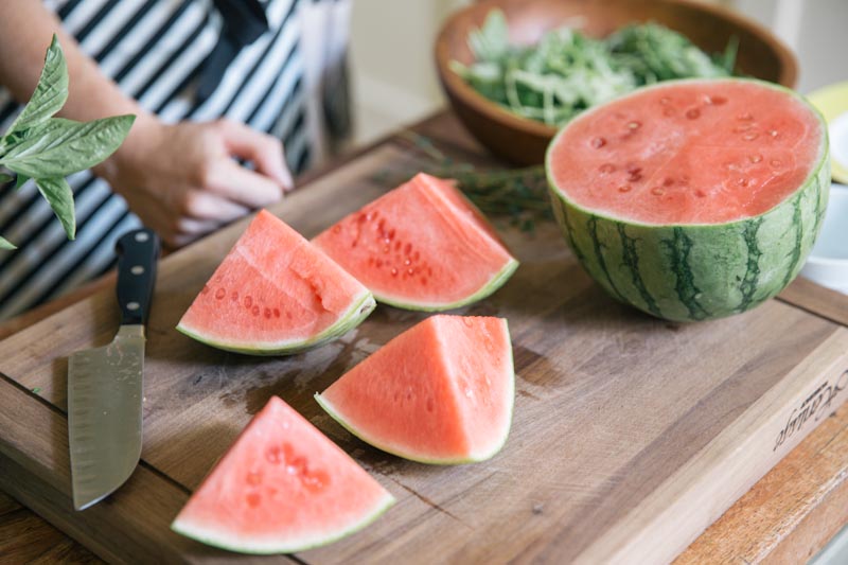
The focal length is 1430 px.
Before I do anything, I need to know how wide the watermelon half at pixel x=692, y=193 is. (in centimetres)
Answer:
about 21 cm
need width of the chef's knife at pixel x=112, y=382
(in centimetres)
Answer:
about 5 cm
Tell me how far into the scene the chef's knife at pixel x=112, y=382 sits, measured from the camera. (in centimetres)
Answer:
about 108 cm
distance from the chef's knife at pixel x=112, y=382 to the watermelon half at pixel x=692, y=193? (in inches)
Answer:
about 18 in
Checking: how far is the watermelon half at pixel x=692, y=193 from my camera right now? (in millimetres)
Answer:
about 1064 mm
